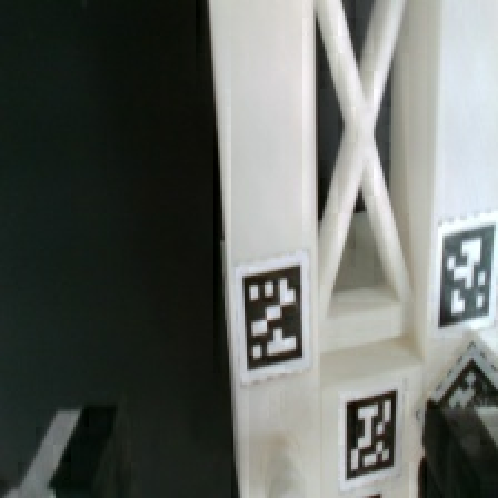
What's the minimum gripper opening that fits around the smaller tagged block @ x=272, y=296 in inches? 1.0 inches.
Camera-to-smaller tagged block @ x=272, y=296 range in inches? 4.9 inches.
